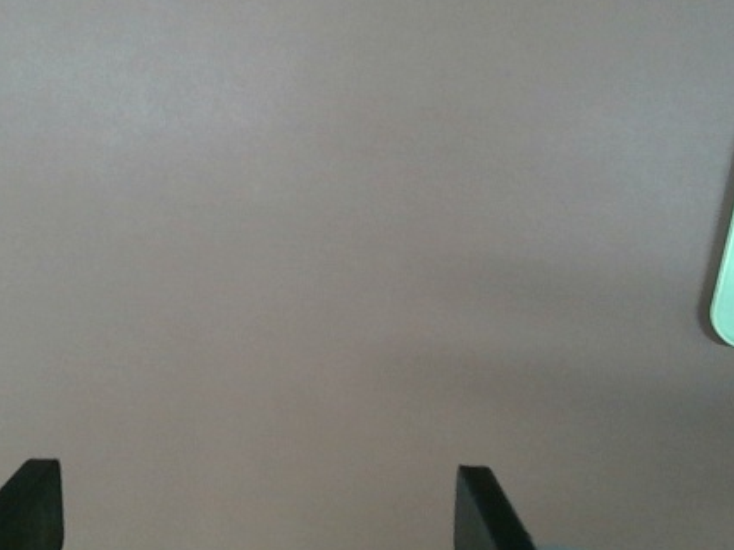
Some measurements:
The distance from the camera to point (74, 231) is 63.0cm.
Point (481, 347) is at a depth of 66.4cm.
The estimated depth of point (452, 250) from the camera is 64.9cm.
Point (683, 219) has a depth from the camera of 65.4cm.
